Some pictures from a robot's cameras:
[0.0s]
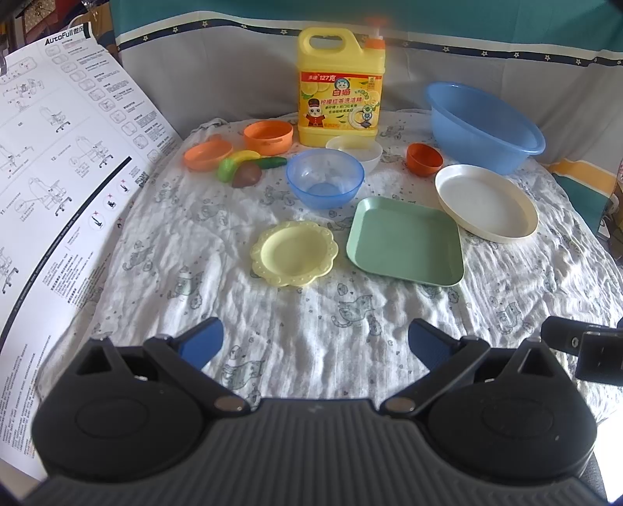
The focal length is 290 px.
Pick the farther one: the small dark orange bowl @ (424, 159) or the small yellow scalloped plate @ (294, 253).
The small dark orange bowl
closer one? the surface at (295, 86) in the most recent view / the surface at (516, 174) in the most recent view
The surface at (516, 174) in the most recent view
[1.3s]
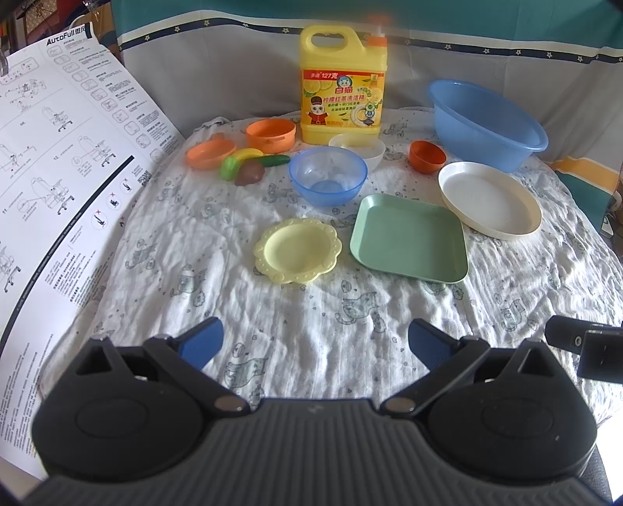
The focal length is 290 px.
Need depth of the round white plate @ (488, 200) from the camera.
Approx. 40.9 centimetres
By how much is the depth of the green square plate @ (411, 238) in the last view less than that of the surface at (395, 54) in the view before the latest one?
17.4 centimetres
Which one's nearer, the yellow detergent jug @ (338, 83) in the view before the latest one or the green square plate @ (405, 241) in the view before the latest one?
The green square plate
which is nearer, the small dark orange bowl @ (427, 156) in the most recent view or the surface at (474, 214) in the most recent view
The surface at (474, 214) in the most recent view
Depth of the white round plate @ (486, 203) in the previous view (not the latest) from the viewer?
Approx. 41.3 centimetres
